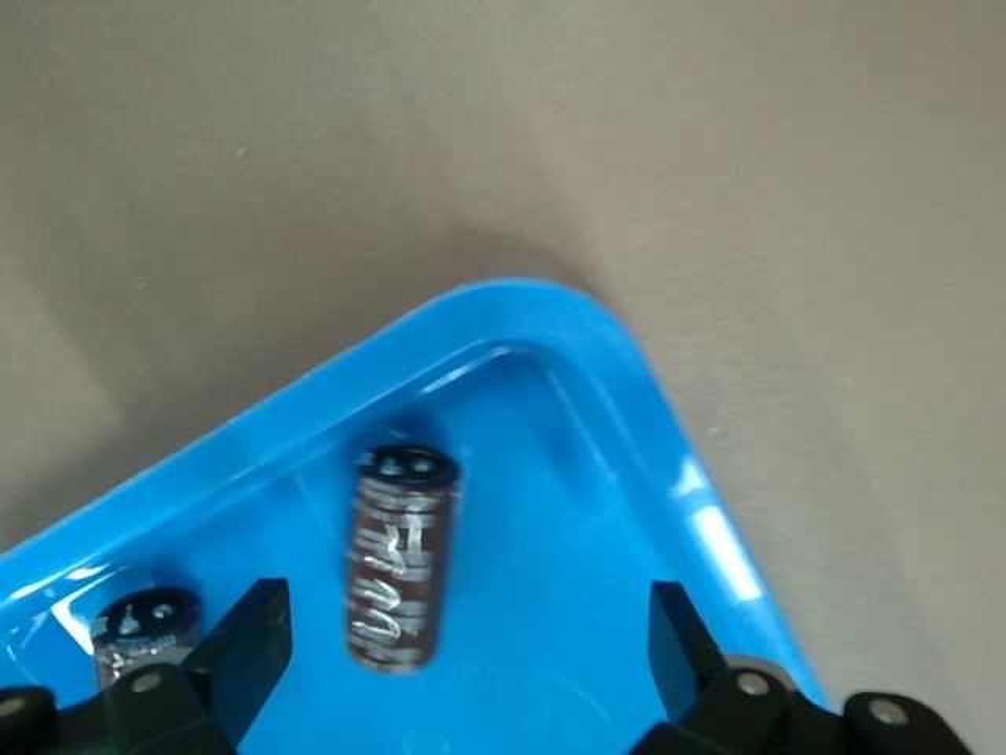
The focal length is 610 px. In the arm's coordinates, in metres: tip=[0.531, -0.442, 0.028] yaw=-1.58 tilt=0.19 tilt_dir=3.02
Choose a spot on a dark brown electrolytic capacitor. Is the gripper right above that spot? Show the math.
Dark brown electrolytic capacitor: pixel (403, 504)
Going straight down, the gripper lands at: (477, 550)
Error right in the image ≈ -0.016 m
Error up in the image ≈ 0.031 m
Image right, in the arm's axes = (cos(yaw), sin(yaw)) = (cos(-1.58), sin(-1.58)) = (-0.009, -1.000)
Image up, in the arm's axes = (-sin(yaw), cos(yaw)) = (1.000, -0.009)
Move = error right × image right + error up × image up = -0.016 × (-0.009, -1.000) + 0.031 × (1.000, -0.009) = (0.031, 0.016) m
Goal = tip + move = (0.531, -0.442) + (0.031, 0.016) = (0.562, -0.426) m
Distance to move = √(0.031² + 0.016²) = 0.035 m
Lined up (within 0.02 m)? 0.035 ≥ 0.02, so no
